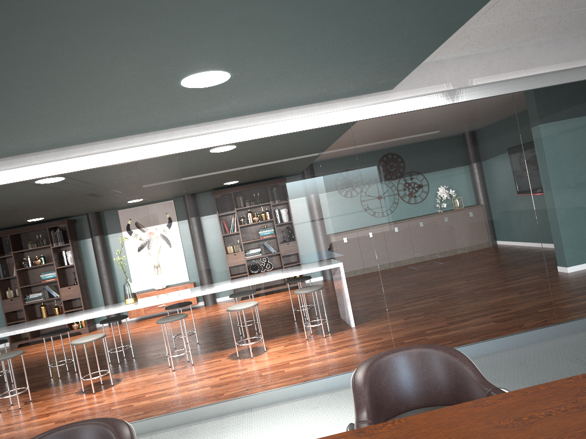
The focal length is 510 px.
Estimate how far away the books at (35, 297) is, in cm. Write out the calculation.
Edges: (25, 298), (44, 295)
Physical span: about 32.9 cm
Span in the image = sqrt((44 - 25)^2 + (298 - 295)^2) = 19 px
Distance = focal length * physical span / span in the image = 510 * 32.9 / 19 = 883.1 cm
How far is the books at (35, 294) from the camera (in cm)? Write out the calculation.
Edges: (26, 296), (42, 292)
Physical span: about 29.6 cm
Span in the image = sqrt((42 - 26)^2 + (296 - 292)^2) = 16 px
Distance = focal length * physical span / span in the image = 510 * 29.6 / 16 = 943.5 cm
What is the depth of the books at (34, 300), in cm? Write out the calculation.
Edges: (25, 302), (44, 299)
Physical span: about 33.1 cm
Span in the image = sqrt((44 - 25)^2 + (302 - 299)^2) = 19 px
Distance = focal length * physical span / span in the image = 510 * 33.1 / 19 = 888.5 cm
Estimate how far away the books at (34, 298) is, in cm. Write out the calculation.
Edges: (25, 299), (44, 296)
Physical span: about 33.1 cm
Span in the image = sqrt((44 - 25)^2 + (299 - 296)^2) = 19 px
Distance = focal length * physical span / span in the image = 510 * 33.1 / 19 = 888.5 cm
